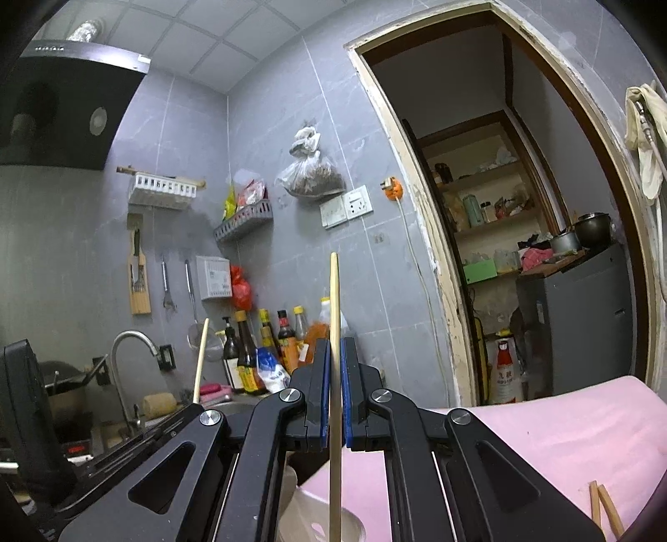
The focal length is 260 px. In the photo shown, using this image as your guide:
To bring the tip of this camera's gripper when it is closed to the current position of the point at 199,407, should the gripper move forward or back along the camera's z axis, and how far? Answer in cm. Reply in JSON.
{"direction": "forward", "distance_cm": 3.0}

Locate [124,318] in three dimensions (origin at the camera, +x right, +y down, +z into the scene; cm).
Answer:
(-63.4, 12.3, 59.3)

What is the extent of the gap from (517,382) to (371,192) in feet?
4.680

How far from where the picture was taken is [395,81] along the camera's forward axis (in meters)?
1.428

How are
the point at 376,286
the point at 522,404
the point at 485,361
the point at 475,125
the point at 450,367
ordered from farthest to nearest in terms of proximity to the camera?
the point at 475,125 > the point at 485,361 > the point at 376,286 > the point at 450,367 > the point at 522,404

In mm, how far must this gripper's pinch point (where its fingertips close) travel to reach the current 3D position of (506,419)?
306

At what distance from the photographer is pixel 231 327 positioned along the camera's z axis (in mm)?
809

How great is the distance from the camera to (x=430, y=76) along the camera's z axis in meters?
1.359

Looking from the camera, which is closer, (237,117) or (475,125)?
(237,117)

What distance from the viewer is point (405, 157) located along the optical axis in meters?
0.675

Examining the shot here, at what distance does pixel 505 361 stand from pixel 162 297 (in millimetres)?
1751

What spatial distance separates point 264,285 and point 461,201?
159.2 cm

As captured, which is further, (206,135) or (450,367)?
(206,135)

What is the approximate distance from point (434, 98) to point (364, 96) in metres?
1.406

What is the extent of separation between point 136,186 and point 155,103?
0.588 meters

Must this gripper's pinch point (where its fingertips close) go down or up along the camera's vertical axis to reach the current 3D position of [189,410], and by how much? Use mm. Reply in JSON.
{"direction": "down", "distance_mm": 61}

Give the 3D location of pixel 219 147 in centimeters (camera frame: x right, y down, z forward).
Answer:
(-55.8, -65.8, 108.4)

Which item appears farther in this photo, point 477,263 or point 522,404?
point 477,263

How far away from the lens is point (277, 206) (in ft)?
3.050

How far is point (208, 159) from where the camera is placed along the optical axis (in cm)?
101.0

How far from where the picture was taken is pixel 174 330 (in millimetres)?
735

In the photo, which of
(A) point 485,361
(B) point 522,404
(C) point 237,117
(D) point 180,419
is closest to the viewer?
(D) point 180,419

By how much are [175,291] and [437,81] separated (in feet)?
7.068

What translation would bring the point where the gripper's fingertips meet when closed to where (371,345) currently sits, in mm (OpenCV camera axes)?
(119, 162, 604)

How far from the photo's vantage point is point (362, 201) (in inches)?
28.96

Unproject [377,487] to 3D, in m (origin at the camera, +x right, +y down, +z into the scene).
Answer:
(0.052, 0.234, 0.214)

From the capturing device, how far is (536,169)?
1.267 meters
